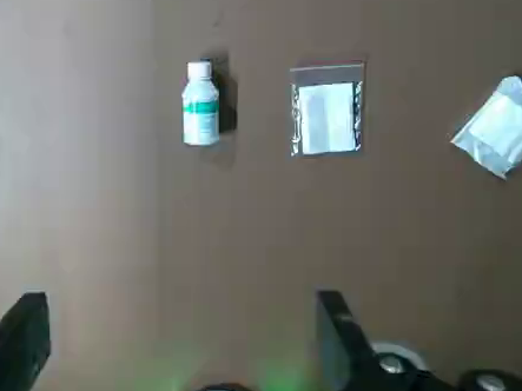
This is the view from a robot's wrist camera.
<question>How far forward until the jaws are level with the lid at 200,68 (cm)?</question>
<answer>41.1 centimeters.</answer>
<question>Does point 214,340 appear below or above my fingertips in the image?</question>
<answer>Below.</answer>
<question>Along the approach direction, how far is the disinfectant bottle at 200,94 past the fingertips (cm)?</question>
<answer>40.3 centimeters.</answer>
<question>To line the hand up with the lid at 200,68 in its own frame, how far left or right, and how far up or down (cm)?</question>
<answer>Left 0.6 centimeters, then up 8.8 centimeters.</answer>
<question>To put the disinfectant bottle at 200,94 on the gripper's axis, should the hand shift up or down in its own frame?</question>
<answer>Up.</answer>
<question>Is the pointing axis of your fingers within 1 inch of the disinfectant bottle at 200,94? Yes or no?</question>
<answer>No.</answer>
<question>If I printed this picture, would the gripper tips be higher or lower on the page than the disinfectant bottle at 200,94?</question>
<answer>Lower.</answer>
